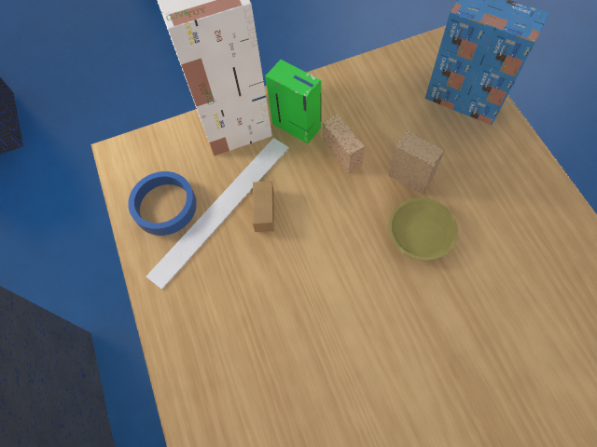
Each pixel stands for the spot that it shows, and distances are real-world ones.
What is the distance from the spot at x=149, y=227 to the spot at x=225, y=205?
0.111 m
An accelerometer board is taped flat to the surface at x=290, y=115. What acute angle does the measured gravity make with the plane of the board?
0 deg
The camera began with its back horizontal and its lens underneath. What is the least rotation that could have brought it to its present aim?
25 deg
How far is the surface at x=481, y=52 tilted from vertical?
0 deg
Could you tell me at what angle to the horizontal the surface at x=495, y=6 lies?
0 deg
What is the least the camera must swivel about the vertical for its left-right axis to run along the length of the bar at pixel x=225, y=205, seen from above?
53 deg
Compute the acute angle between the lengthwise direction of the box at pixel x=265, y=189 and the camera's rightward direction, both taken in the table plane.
88 deg
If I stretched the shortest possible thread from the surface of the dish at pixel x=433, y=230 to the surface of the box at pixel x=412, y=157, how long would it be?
0.013 m
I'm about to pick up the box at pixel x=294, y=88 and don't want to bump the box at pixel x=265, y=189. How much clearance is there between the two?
0.096 m
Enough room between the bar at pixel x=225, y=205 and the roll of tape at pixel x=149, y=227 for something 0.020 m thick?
no
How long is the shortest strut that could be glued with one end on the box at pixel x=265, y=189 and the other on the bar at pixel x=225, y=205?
0.006 m
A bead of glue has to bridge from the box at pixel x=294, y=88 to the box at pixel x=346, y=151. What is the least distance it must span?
0.018 m
